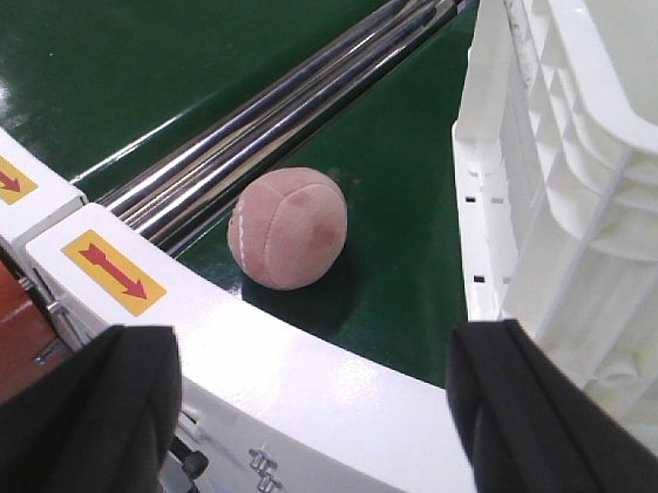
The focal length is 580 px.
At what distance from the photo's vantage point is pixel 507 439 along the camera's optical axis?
81 millimetres

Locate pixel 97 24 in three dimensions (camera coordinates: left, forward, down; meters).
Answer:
(0.268, 0.659, -0.259)

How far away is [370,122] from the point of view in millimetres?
532

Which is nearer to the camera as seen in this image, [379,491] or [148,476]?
[148,476]

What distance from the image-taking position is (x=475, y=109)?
464 millimetres

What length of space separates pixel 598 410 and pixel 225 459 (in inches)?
13.67

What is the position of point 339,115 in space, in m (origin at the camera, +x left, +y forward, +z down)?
(-0.010, 0.557, -0.127)

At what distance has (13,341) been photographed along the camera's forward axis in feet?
1.558

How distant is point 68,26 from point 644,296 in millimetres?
664

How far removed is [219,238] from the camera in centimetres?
45.7

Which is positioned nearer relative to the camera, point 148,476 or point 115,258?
point 148,476

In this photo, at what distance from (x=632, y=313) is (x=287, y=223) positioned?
0.198 metres

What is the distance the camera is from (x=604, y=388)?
28.8 centimetres

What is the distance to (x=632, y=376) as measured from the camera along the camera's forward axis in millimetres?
273

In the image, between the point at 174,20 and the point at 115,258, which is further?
the point at 174,20

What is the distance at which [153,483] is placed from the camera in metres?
0.094

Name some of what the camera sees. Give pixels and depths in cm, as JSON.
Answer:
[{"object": "box wall", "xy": [587, 191], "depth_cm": 21.0}]

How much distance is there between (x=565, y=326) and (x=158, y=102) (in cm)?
44.8
